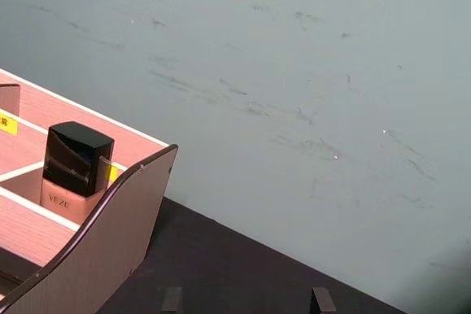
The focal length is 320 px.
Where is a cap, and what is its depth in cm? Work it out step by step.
Pixel: (77, 156)
Edges: (72, 191), (82, 125)
Apparent size = sqrt((82 - 72)^2 + (191 - 125)^2) = 67 px
Physical size ≈ 4.8 cm
Distance from the camera = focal length * physical size / apparent size = 320 * 4.8 / 67 = 22.9 cm
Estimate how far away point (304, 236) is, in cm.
45.9
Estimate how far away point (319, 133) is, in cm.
40.4
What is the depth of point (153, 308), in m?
0.298
